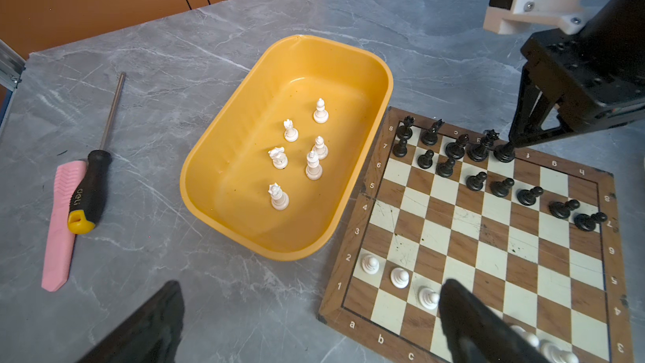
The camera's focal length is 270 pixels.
Camera's-eye view: which sideways move, right or left, would risk hitting the black pawns at 501,187?
Right
Suppose the picture were reflected as in a mirror. Where would the gripper sit relative to the white pawns at 399,277, left or right?
Right
